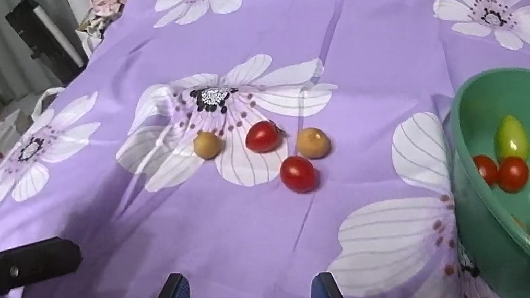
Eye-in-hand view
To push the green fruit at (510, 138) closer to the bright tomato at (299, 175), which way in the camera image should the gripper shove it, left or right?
Left.

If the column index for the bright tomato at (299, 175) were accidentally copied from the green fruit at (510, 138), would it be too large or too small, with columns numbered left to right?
Too large.

